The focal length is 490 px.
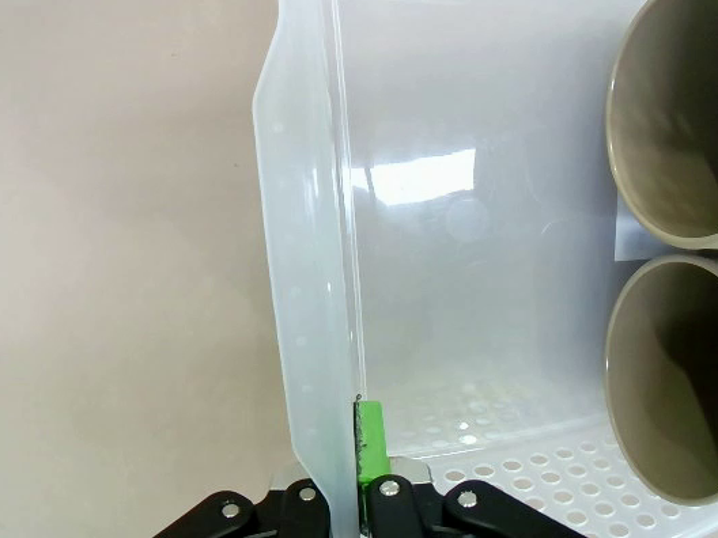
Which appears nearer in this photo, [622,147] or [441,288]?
[622,147]

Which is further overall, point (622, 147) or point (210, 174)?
point (210, 174)

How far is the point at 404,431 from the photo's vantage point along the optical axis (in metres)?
0.197

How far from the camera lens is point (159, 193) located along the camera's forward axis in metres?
0.188

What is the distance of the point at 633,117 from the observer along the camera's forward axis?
0.495 feet

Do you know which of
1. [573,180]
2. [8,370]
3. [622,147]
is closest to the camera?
[622,147]

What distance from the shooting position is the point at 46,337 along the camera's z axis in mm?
205

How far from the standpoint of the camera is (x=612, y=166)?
5.97 inches

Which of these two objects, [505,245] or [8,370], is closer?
[505,245]

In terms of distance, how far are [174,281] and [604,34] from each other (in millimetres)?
202

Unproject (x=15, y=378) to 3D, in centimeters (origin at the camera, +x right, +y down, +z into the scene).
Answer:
(-18.1, 5.7, 21.2)

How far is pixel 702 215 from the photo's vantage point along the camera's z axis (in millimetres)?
143

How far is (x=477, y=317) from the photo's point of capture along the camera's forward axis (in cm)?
18.7

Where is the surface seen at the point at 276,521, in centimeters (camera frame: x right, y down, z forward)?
(-1.7, 5.3, 9.3)

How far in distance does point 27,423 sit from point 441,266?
231mm

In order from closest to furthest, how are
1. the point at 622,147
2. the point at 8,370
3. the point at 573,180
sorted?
the point at 622,147, the point at 573,180, the point at 8,370

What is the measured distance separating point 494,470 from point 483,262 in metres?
0.087

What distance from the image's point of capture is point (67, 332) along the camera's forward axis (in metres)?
0.204

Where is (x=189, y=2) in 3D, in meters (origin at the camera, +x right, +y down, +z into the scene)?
(-0.066, -0.107, 0.168)

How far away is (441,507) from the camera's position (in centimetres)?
9.6

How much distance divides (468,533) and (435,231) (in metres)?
0.111

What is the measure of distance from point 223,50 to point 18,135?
0.105 m

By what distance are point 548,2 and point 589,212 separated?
84 millimetres
